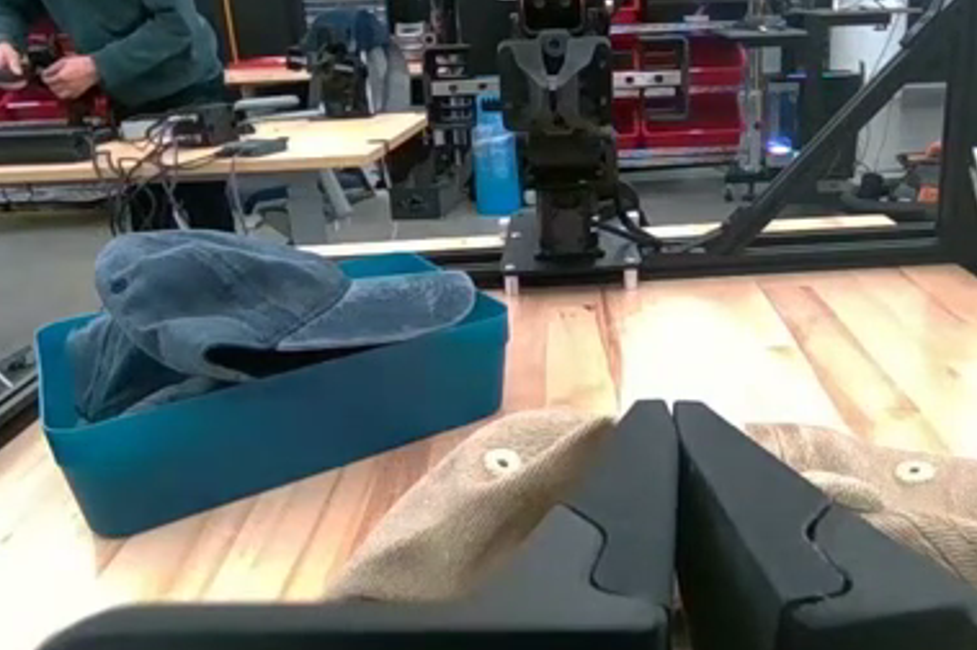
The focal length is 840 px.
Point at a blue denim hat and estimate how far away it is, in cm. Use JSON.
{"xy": [210, 292], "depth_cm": 44.3}
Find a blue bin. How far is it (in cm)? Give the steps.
Pixel: (158, 462)
Opposite edges: (44, 428), (499, 404)
Size in the image = √((499 − 44)² + (428 − 404)²) = 456 px
Real size ≈ 24.6 cm
Depth = focal length × real size / size in the image = 840 × 24.6 / 456 = 45.3 cm
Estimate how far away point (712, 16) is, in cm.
465.7
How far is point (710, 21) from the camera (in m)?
4.587
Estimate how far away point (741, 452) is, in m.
0.088
